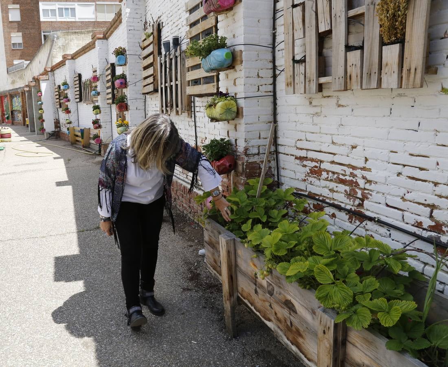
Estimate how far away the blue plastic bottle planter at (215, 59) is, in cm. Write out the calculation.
Edges: (201, 63), (232, 56)
Actual size: about 33.0 cm
Size in pixels = sqrt((232 - 201)^2 + (63 - 56)^2) = 32 px
Focal length: about 390 px
Distance = focal length * actual size / size in pixels = 390 * 33.0 / 32 = 402.2 cm
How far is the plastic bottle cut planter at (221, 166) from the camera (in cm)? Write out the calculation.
Edges: (212, 166), (234, 157)
Actual size: about 25.7 cm
Size in pixels = sqrt((234 - 212)^2 + (166 - 157)^2) = 24 px
Distance = focal length * actual size / size in pixels = 390 * 25.7 / 24 = 417.6 cm
